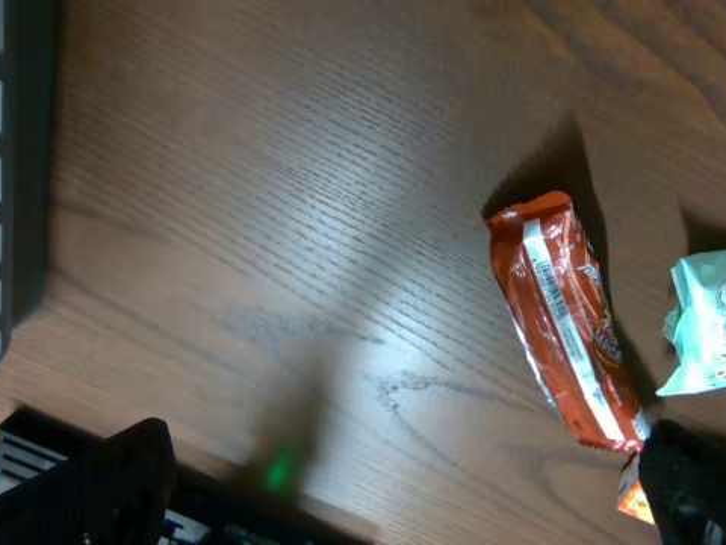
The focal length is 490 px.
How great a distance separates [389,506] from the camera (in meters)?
0.374

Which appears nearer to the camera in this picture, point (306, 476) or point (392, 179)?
point (392, 179)

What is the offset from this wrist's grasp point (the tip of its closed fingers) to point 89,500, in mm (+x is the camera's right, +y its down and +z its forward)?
(-48, 1, -17)

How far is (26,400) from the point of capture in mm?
402

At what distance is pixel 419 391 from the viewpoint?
0.315 meters

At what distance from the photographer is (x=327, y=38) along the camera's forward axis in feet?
0.754

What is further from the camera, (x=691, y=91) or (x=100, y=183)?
(x=100, y=183)

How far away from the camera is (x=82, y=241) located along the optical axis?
1.037 ft

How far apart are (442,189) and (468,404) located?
14.4 centimetres

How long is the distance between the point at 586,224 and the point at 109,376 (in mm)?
337

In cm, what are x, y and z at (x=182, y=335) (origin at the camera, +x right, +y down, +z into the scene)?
(-11.9, 4.2, 33.5)

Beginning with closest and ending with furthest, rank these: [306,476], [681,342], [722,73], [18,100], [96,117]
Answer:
[722,73], [681,342], [18,100], [96,117], [306,476]

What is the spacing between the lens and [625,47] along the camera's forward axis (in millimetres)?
203

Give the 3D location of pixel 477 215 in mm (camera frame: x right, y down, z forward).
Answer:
(60, -30, 253)

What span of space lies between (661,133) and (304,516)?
14.58 inches

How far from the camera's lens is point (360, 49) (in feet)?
0.749

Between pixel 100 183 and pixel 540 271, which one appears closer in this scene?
pixel 540 271

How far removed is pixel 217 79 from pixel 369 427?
23.4 centimetres

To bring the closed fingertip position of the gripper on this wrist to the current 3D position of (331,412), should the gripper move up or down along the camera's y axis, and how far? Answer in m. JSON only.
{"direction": "down", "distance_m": 0.062}

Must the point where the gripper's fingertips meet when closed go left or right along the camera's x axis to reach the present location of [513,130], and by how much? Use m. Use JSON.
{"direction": "right", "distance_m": 0.065}

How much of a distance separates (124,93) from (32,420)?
0.956 feet

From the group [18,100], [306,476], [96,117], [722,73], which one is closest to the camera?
[722,73]

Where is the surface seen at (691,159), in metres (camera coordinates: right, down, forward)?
(0.154, -0.053, 0.217)

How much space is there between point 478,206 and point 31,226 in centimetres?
25.6

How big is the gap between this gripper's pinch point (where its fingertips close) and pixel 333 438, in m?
0.271

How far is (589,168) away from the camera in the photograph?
229 millimetres

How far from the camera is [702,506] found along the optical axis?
0.073 m
